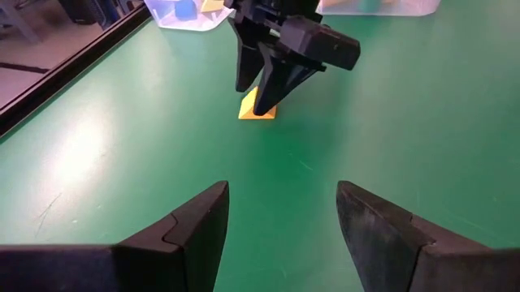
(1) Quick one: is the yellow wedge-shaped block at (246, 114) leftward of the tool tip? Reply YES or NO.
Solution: YES
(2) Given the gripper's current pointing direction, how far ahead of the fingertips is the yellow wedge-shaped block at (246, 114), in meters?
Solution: 0.184
